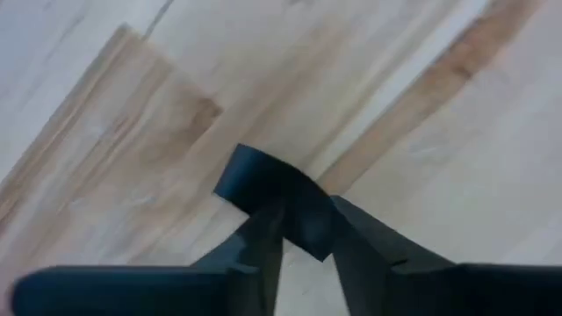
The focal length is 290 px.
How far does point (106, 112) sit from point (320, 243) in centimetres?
9.5

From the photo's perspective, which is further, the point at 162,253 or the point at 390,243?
the point at 162,253

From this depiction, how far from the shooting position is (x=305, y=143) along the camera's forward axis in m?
0.109

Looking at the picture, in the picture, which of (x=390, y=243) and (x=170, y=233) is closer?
(x=390, y=243)

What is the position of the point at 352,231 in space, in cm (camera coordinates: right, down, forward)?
(1.9, 1.9, 7.8)

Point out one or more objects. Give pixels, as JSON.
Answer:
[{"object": "black band", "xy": [273, 188]}]

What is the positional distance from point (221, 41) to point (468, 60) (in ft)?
0.297

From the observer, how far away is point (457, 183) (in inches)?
4.64

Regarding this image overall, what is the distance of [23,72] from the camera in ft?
0.316

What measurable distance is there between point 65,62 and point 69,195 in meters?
0.049

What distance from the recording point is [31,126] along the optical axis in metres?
0.101

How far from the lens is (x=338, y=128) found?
0.108 m

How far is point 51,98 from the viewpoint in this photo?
3.90 inches

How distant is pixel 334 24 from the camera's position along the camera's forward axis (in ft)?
0.324

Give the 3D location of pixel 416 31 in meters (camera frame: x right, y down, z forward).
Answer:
(0.048, -0.046, 0.101)

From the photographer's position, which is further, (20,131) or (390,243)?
(20,131)

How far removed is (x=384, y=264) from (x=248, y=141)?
65 millimetres

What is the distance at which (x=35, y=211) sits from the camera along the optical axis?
0.360 feet
